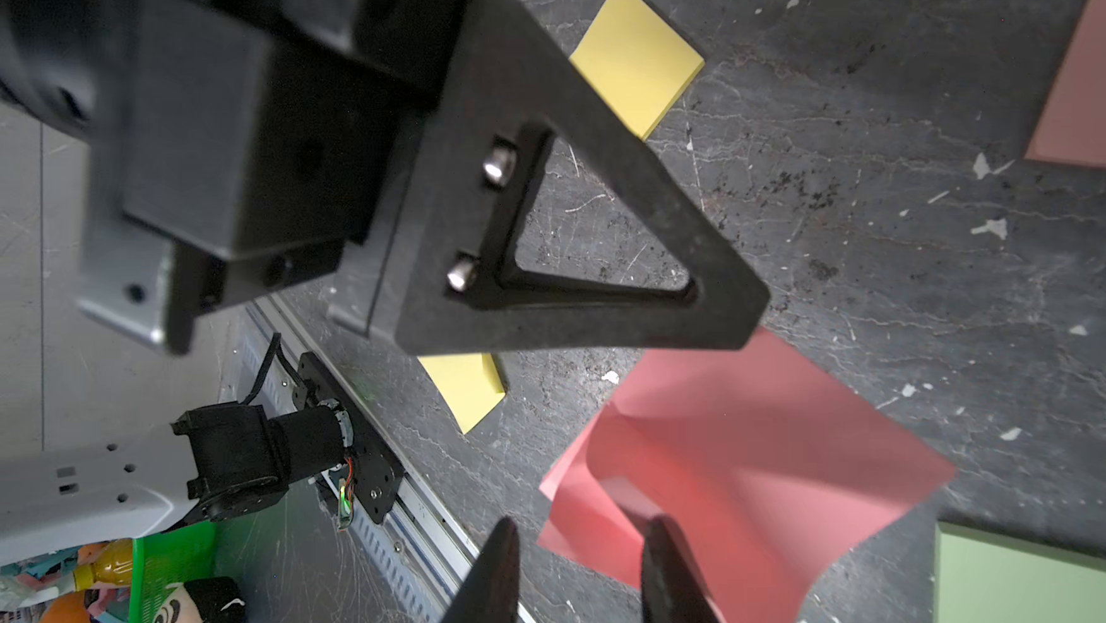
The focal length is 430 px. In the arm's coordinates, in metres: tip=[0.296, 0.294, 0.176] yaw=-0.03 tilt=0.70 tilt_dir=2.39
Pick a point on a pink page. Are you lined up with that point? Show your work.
Pink page: at (839, 464)
Going straight down, the gripper lands at: (616, 510)
Gap right in the picture ≈ 0.048 m
Gap up in the picture ≈ 0.012 m
Picture right, in the arm's axes = (cos(yaw), sin(yaw)) = (cos(-0.03), sin(-0.03)) = (1.000, -0.030)
Picture up, in the arm's axes = (-sin(yaw), cos(yaw)) = (0.030, 1.000)
Move = gap right × picture right + gap up × picture up = 0.048 × (1.000, -0.030) + 0.012 × (0.030, 1.000) = (0.048, 0.011) m
Goal = tip + move = (0.296, 0.294) + (0.048, 0.011) = (0.344, 0.305) m
Length of the move = √(0.048² + 0.011²) = 0.049 m
Lined up (within 0.02 m)? 0.049 ≥ 0.02, so no
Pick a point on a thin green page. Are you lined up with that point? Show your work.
Thin green page: at (1037, 609)
Going straight down, the gripper lands at: (616, 510)
Gap right in the picture ≈ 0.114 m
Gap up in the picture ≈ -0.068 m
Picture right, in the arm's axes = (cos(yaw), sin(yaw)) = (cos(-0.03), sin(-0.03)) = (1.000, -0.030)
Picture up, in the arm's axes = (-sin(yaw), cos(yaw)) = (0.030, 1.000)
Move = gap right × picture right + gap up × picture up = 0.114 × (1.000, -0.030) + (-0.068) × (0.030, 1.000) = (0.112, -0.071) m
Goal = tip + move = (0.296, 0.294) + (0.112, -0.071) = (0.408, 0.223) m
Length of the move = √(0.112² + (-0.071)²) = 0.133 m
Lined up (within 0.02 m)? 0.133 ≥ 0.02, so no
